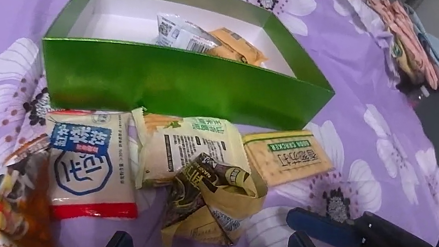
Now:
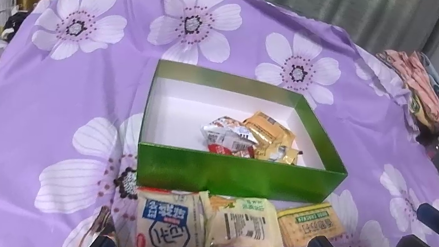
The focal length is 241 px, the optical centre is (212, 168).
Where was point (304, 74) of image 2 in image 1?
[275, 2]
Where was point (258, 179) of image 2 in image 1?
[216, 90]
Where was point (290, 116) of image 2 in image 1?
[258, 36]
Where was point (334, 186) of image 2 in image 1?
[316, 110]
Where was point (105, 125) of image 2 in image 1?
[26, 45]
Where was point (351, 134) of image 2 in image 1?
[328, 68]
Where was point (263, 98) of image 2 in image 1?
[226, 15]
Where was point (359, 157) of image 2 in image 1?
[339, 90]
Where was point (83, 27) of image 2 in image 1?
out of view
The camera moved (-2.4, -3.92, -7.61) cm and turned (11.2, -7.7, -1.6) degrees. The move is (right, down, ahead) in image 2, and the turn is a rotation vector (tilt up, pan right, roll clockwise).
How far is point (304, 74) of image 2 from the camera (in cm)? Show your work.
In image 1: (275, 2)
Lens distortion: too large to triangulate
Depth by eye: about 56.4 cm
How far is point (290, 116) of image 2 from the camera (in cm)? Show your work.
In image 1: (258, 36)
Lens distortion: too large to triangulate
Depth by eye: about 44.3 cm
